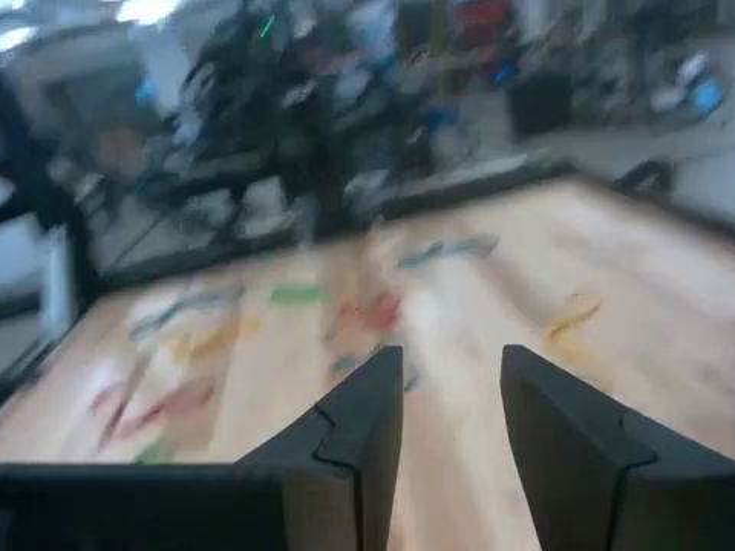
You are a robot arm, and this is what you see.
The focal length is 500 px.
In the actual world, pixel [536, 282] is how far from pixel [495, 195] (centimeters)?
Roughly 31.1 centimeters
Distance between pixel [470, 71] and pixel [118, 184] please
I need it in centimeters.
Roughly 499.9 centimeters
For this image, determine the depth of pixel [547, 39]. I need it in centimeters.
Roughly 480.3 centimeters
Which one is more in the foreground, pixel [599, 467] or pixel [495, 195]?
Pixel [599, 467]
How far away from the viewer does pixel [118, 184] sit (centimeters)?
Roughly 74.2 centimeters
Can you tell if pixel [470, 71] is closer to the camera than pixel [536, 282]? Reply YES or NO.
NO
